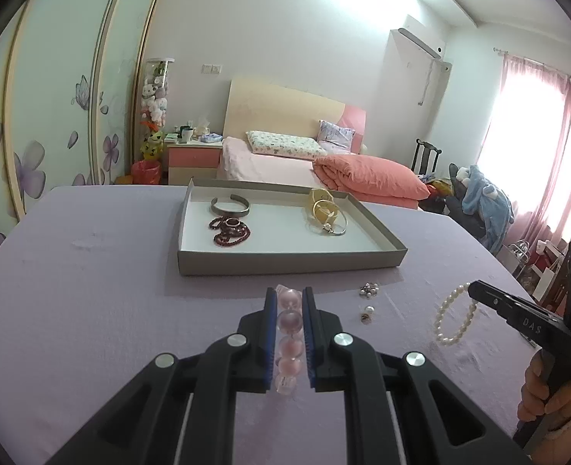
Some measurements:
Question: Need depth of the spot at (255,148) from the camera.
a: 1.0 meters
b: 1.7 meters
Answer: b

Question: Report the depth value at the spot at (346,95).
a: 2.2 meters
b: 8.2 meters
c: 4.2 meters
d: 16.0 meters
Answer: a

Question: Check which of the lilac worktop at (99,313) and the spot at (139,183) is farther from the camera.
a: the spot at (139,183)
b: the lilac worktop at (99,313)
Answer: a

